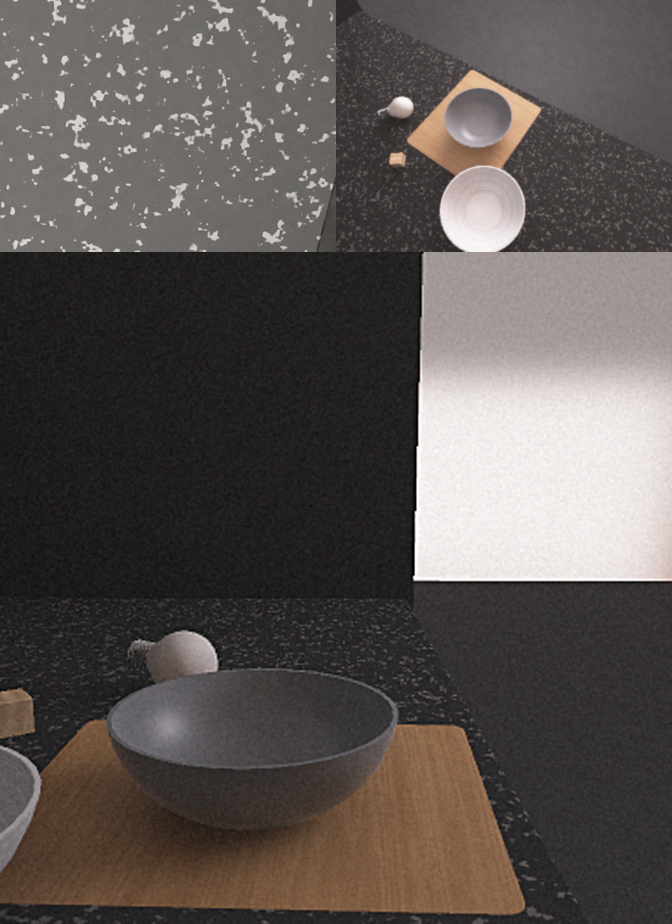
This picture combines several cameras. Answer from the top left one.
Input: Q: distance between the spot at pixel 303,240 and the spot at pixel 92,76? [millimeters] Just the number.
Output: 147
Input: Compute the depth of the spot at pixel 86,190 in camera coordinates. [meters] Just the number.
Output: 0.300
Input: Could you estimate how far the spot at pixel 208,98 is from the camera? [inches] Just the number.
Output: 11.6
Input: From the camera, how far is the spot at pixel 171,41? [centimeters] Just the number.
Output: 29.0
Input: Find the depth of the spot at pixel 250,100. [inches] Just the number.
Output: 11.7
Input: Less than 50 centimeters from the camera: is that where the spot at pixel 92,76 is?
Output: Yes.
